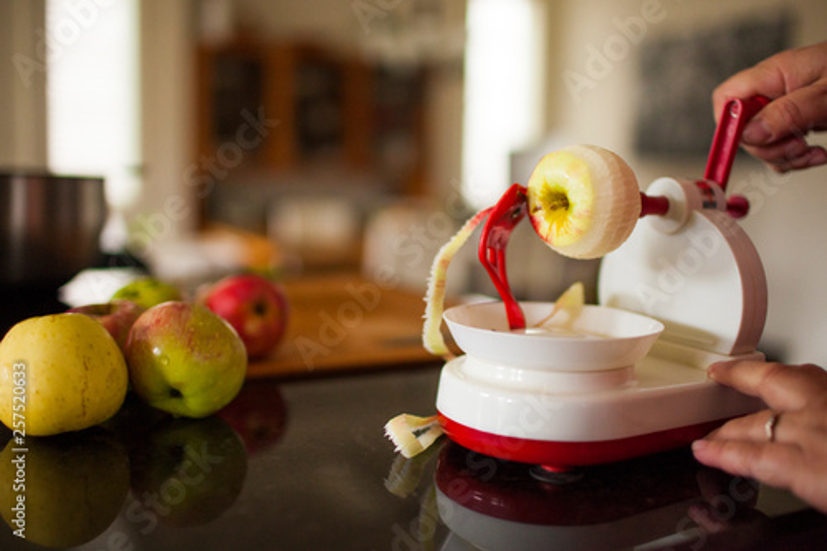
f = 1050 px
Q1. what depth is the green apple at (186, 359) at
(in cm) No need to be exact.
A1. 71 centimetres

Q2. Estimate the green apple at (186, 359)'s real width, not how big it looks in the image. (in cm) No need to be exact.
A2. 7 centimetres

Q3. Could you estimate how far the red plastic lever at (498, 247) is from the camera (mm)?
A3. 659 millimetres

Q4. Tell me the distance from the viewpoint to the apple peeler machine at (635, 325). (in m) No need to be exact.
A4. 0.67 metres

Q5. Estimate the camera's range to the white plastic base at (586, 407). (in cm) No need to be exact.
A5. 61 centimetres

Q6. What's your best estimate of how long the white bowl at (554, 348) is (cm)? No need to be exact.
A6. 12 centimetres

